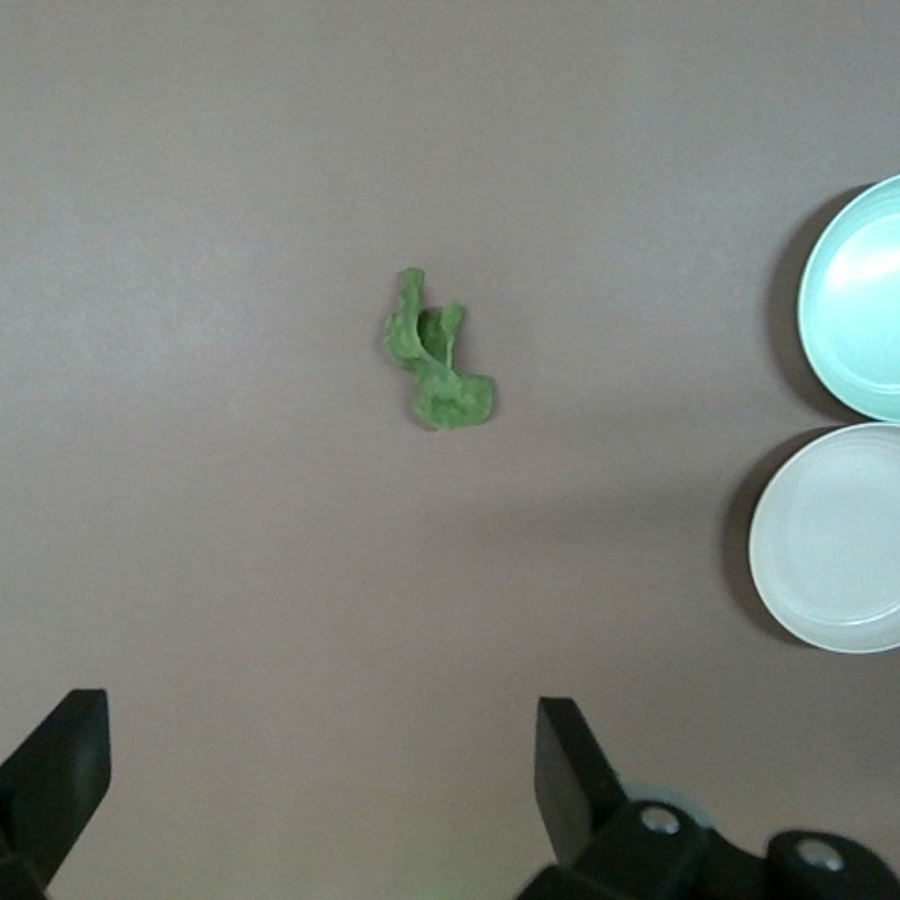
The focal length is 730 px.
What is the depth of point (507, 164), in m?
0.579
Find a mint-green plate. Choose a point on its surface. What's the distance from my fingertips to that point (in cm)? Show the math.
Where the fingertips would meet: at (324, 732), depth: about 16.4 cm
Mint-green plate: at (882, 282), depth: about 58.5 cm
Ahead = object depth - fingertip depth = 58.5 - 16.4 = 42.1 cm
Right of the fingertips: about 42.7 cm
Down from the fingertips: about -20.5 cm
Straight-line distance = sqrt(ahead^2 + right^2 + down^2) = sqrt(42.1^2 + 42.7^2 + (-20.5)^2) = 63.4 cm
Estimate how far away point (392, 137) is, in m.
0.576
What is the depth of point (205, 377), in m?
0.606
